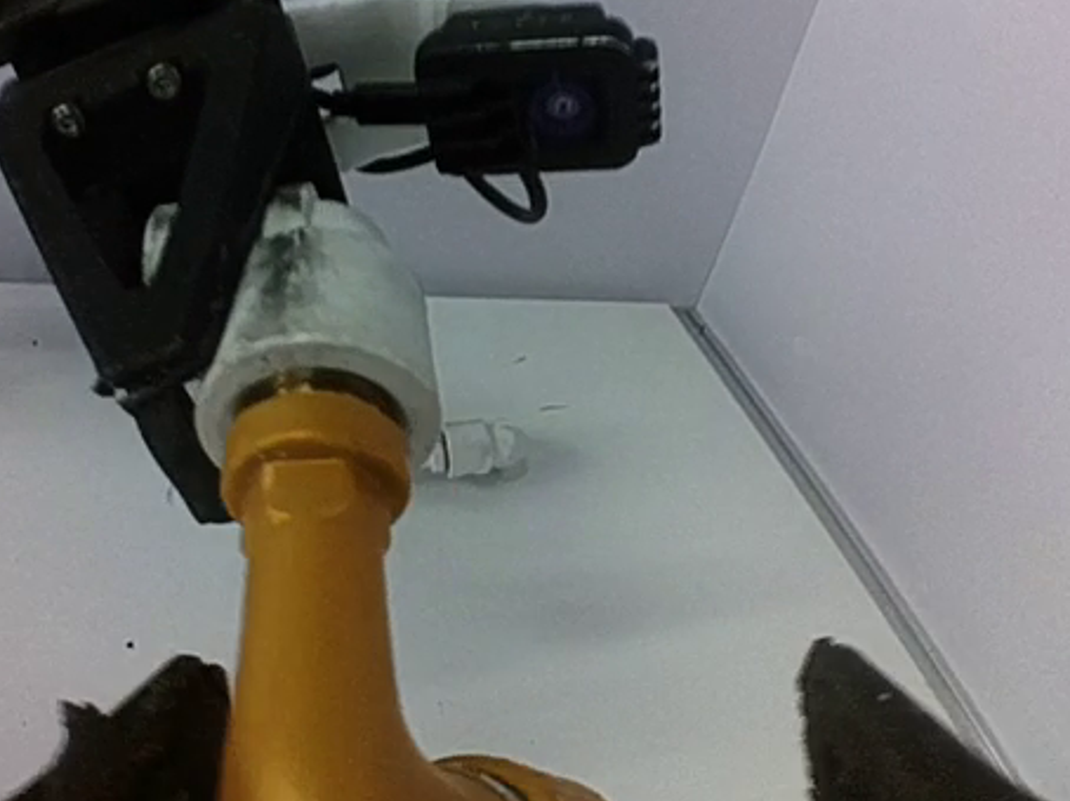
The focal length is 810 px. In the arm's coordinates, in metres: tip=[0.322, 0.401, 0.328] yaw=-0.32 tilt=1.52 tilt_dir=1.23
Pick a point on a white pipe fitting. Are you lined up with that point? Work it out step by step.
White pipe fitting: at (319, 331)
Going straight down, the gripper lands: below the picture
Error right in the picture ≈ -0.036 m
Error up in the picture ≈ 0.040 m
Picture right, in the arm's axes = (cos(yaw), sin(yaw)) = (cos(-0.32), sin(-0.32)) = (0.949, -0.315)
Picture up, in the arm's axes = (-sin(yaw), cos(yaw)) = (0.315, 0.949)
Move = error right × picture right + error up × picture up = -0.036 × (0.949, -0.315) + 0.040 × (0.315, 0.949) = (-0.022, 0.049) m
Target = tip + move = (0.322, 0.401) + (-0.022, 0.049) = (0.300, 0.450) m
Length of the move = √((-0.022)² + 0.049²) = 0.054 m
Lined up (within 0.02 m)? 0.054 ≥ 0.02, so no
